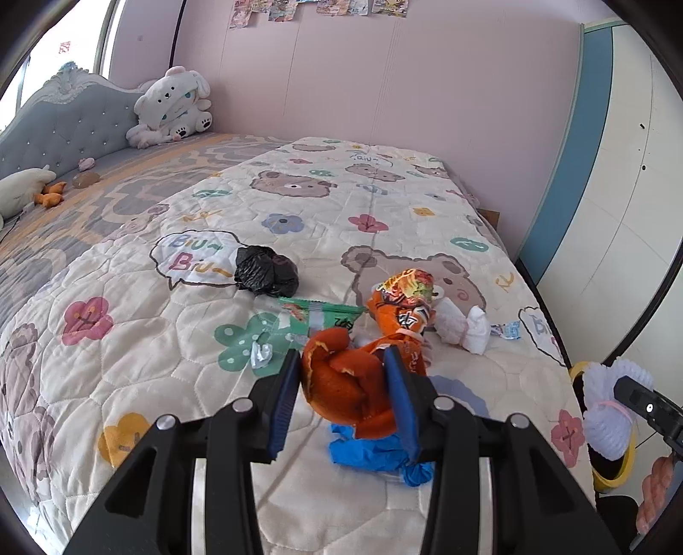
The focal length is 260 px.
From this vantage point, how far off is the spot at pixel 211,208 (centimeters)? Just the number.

49.1

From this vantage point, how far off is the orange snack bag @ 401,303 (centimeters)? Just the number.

25.8

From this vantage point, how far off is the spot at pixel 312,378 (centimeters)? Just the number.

10.8

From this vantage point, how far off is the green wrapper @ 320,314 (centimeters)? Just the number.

23.0

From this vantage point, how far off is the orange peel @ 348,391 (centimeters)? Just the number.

10.4

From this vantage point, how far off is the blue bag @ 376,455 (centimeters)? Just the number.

15.7

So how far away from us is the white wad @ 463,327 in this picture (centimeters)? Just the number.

28.7

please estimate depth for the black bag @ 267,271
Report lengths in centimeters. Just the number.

29.3

